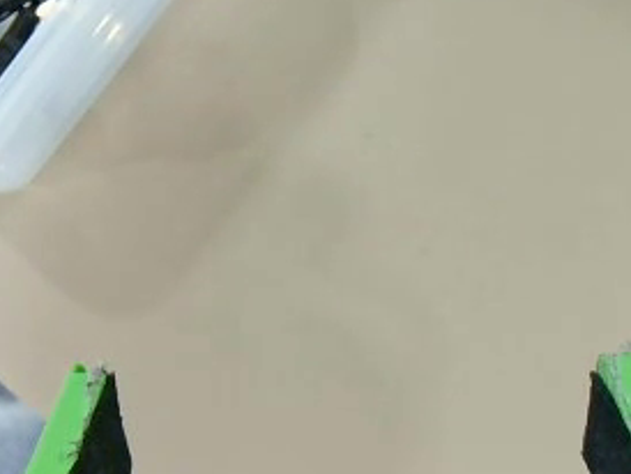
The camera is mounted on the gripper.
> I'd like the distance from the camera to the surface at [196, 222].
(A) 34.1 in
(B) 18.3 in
(B) 18.3 in
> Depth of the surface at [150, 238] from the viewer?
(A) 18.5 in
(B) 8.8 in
(A) 18.5 in
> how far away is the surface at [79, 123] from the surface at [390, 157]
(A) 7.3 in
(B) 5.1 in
(A) 7.3 in
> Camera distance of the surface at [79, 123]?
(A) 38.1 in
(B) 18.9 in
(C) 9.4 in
(B) 18.9 in
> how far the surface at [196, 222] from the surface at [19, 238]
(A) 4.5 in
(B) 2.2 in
(A) 4.5 in
